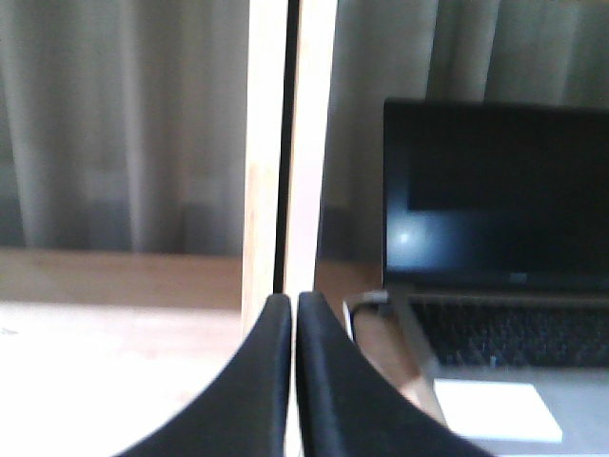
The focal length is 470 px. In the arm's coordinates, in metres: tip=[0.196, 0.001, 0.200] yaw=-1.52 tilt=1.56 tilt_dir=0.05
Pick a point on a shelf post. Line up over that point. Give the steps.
Shelf post: pixel (277, 143)
Spot straight below the gripper: (292, 324)
Error right in the image ≈ -0.005 m
Error up in the image ≈ 0.136 m
Image right, in the arm's axes = (cos(yaw), sin(yaw)) = (cos(-1.52), sin(-1.52)) = (0.051, -0.999)
Image up, in the arm's axes = (-sin(yaw), cos(yaw)) = (0.999, 0.051)
Move = error right × image right + error up × image up = -0.005 × (0.051, -0.999) + 0.136 × (0.999, 0.051) = (0.136, 0.012) m
Target = tip + move = (0.196, 0.001) + (0.136, 0.012) = (0.332, 0.013) m
Length of the move = √(0.136² + 0.012²) = 0.137 m
Lined up before the move (within 0.02 m)? 0.137 ≥ 0.02, so no
